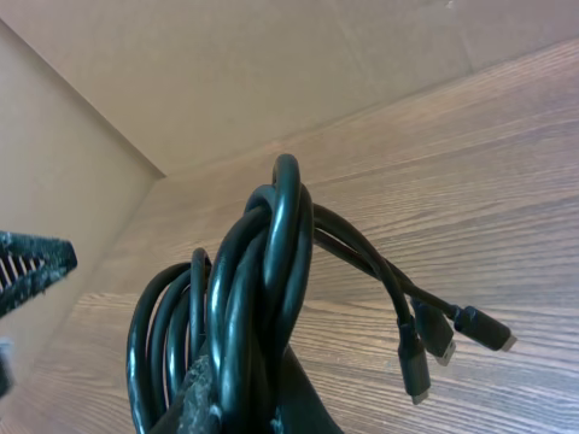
Question: Am I right that the surface at column 110, row 358 is closer to the camera than the surface at column 368, row 180, or not?
[1] No
[2] Yes
Answer: 1

Question: The surface at column 463, row 124 is how far from the camera?
[1] 27.3 cm
[2] 52.6 cm
[3] 14.1 cm
[4] 7.3 cm
Answer: 2

Question: Which object lies further away from the lens, the surface at column 527, row 89 or the surface at column 76, row 23?
[1] the surface at column 76, row 23
[2] the surface at column 527, row 89
Answer: 1

Question: Is the surface at column 95, row 94 or the surface at column 444, row 380 the nearer one?
[1] the surface at column 95, row 94
[2] the surface at column 444, row 380
Answer: 2

